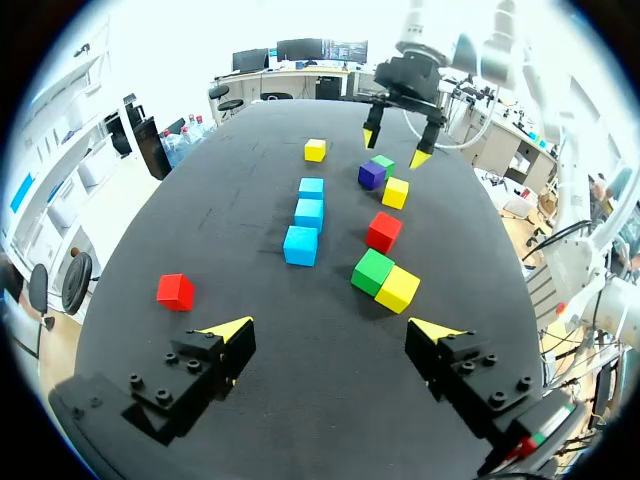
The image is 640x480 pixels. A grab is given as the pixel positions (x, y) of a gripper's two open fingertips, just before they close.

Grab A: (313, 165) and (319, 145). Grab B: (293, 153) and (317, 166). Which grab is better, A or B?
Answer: A

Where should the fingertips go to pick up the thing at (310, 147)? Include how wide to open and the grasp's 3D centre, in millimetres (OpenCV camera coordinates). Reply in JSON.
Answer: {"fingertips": [[303, 152], [329, 156]], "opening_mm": 51, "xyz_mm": [-25, -164, 359]}

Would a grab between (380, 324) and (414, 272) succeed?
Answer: Yes

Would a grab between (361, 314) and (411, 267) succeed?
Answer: Yes

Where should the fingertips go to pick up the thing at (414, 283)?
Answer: [[345, 267], [417, 305]]

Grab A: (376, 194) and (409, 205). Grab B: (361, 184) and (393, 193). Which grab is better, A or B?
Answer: A

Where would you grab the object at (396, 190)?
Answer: [[377, 192], [410, 203]]

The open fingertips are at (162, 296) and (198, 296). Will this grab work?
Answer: Yes

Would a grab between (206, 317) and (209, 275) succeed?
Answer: No

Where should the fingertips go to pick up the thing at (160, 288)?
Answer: [[175, 325], [185, 270]]

